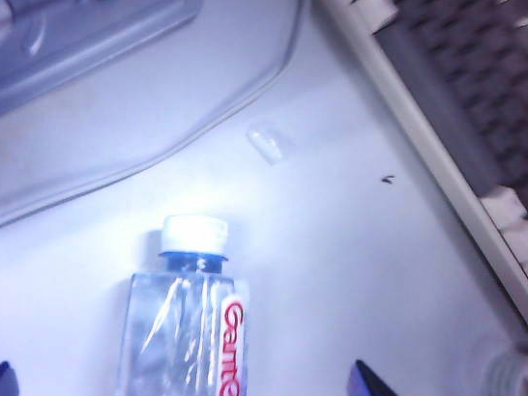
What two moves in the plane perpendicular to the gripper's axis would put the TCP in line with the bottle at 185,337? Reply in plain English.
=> It's 0.8 cm to the left and 6.1 cm down in the gripper's frame.
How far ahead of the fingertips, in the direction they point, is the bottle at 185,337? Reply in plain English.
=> 5.8 cm more.
